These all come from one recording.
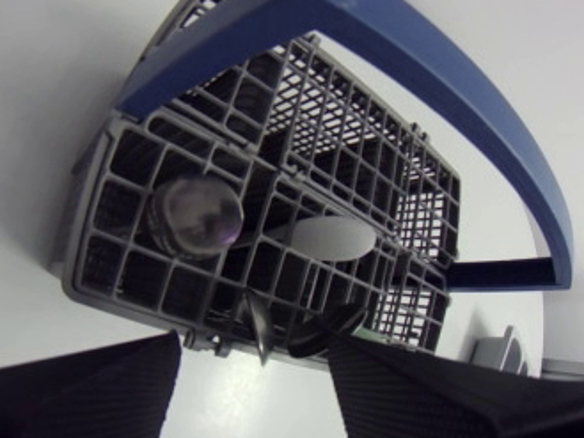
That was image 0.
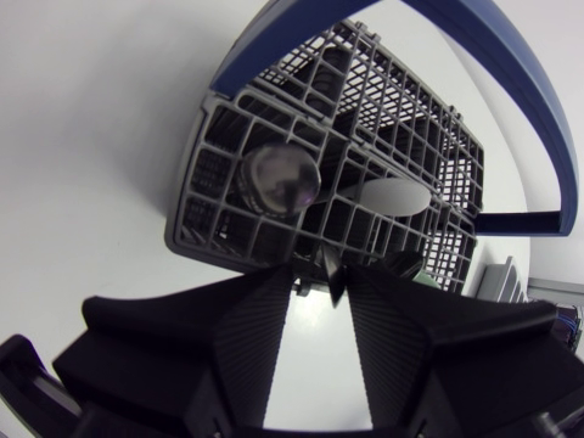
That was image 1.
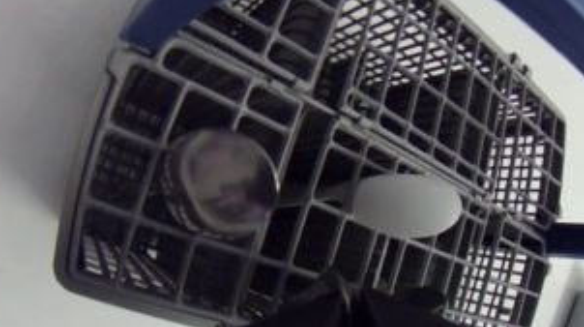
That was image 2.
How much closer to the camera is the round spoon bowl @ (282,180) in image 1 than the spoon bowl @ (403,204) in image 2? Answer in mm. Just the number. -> 31
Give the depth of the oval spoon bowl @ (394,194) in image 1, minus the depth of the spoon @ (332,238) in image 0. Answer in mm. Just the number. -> -29
